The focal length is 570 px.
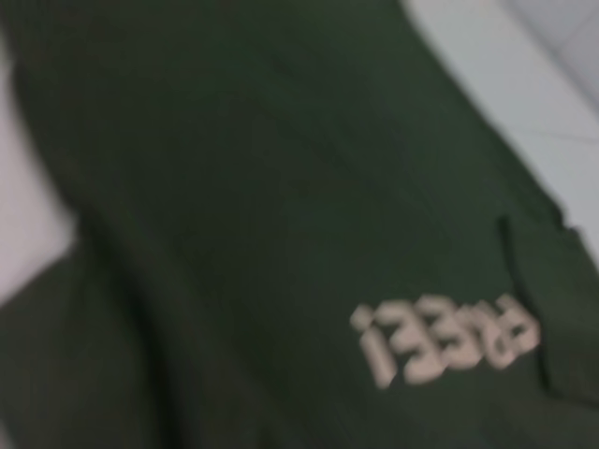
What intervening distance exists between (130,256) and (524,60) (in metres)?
0.765

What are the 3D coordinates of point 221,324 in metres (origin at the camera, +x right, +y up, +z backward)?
(-0.038, -0.051, -0.303)

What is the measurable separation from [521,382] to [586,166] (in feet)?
1.403

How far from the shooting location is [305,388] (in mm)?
307

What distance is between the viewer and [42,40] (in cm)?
36.9

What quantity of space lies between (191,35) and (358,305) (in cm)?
26.1

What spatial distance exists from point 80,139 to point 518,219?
40.1cm

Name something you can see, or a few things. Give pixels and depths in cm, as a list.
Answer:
- lettering [445,341]: 39.2 cm

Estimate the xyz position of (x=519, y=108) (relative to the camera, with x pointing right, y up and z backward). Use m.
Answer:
(0.291, 0.155, -0.739)

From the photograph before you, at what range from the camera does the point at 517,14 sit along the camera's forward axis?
1007 mm

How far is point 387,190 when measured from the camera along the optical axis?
46.9 cm

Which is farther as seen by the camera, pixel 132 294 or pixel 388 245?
pixel 388 245

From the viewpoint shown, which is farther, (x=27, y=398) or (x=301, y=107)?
(x=301, y=107)

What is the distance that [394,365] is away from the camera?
0.353 m

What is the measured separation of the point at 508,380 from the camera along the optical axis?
40.7 cm

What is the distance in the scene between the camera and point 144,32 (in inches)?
17.22

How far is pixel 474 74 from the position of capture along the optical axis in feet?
2.394

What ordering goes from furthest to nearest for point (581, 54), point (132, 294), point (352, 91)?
point (581, 54) → point (352, 91) → point (132, 294)
